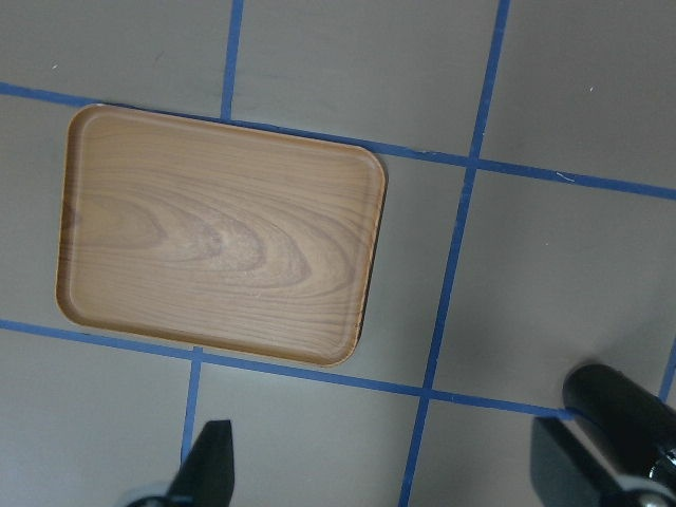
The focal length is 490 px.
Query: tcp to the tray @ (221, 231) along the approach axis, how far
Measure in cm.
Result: 33.9
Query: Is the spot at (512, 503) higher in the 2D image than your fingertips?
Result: no
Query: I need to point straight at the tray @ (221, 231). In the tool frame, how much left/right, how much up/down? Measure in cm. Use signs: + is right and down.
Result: (-13.5, -4.3)
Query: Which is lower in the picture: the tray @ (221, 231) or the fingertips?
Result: the fingertips
